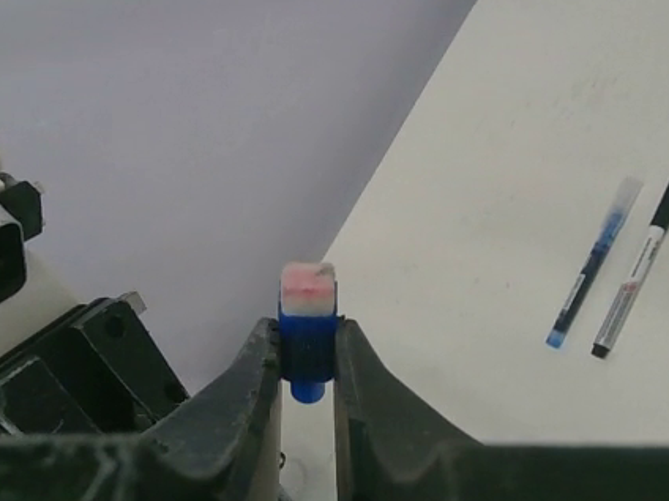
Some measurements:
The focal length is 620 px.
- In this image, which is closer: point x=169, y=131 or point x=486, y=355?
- point x=486, y=355
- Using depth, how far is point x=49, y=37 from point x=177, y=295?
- about 0.329m
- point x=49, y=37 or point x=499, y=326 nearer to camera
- point x=499, y=326
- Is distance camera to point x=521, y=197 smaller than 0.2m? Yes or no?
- no
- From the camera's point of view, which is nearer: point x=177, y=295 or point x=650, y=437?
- point x=650, y=437
